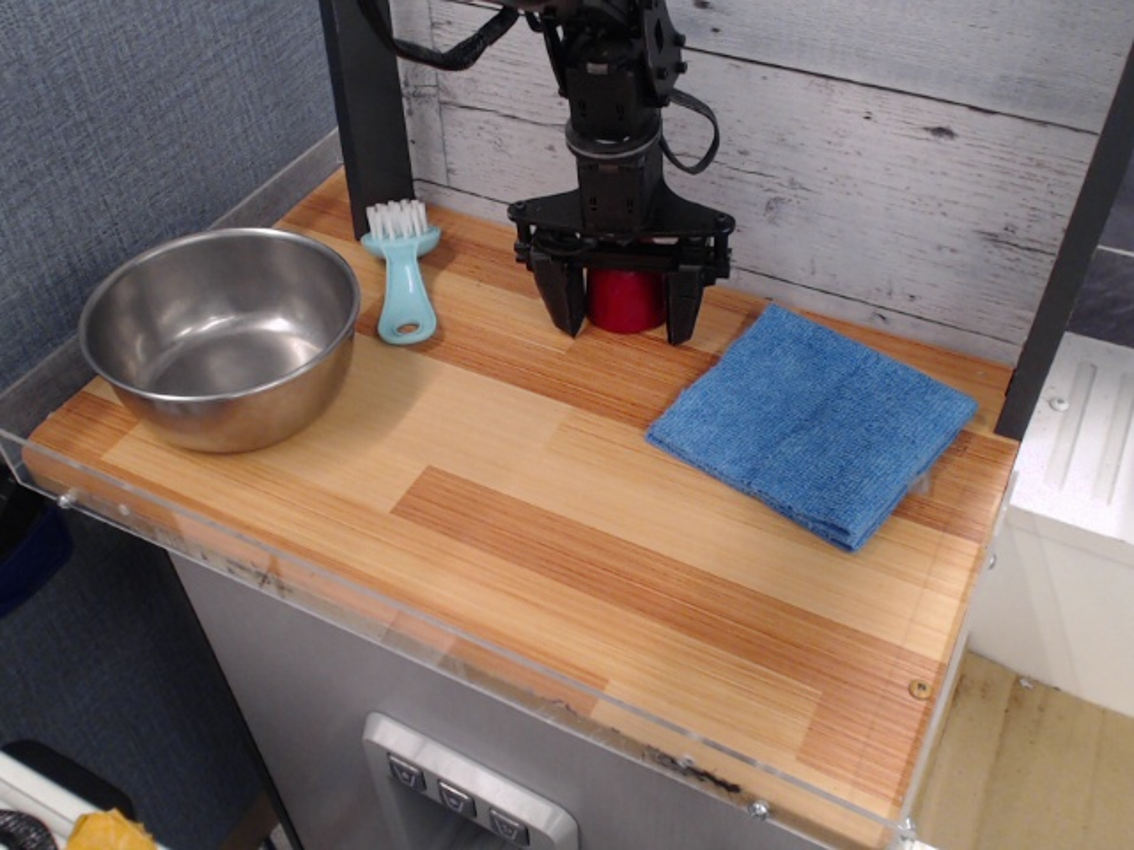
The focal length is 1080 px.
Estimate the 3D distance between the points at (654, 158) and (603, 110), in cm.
4.9
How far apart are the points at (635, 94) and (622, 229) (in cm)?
6.6
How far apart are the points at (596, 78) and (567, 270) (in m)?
0.10
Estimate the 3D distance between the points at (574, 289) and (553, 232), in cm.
3.7
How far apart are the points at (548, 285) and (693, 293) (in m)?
0.07
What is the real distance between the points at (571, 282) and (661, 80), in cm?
11.8
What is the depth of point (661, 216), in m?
0.48
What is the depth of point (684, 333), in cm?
50.7
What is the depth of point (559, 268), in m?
0.49
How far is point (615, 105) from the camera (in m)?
0.43
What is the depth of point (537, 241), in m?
0.50
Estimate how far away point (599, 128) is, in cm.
43.9
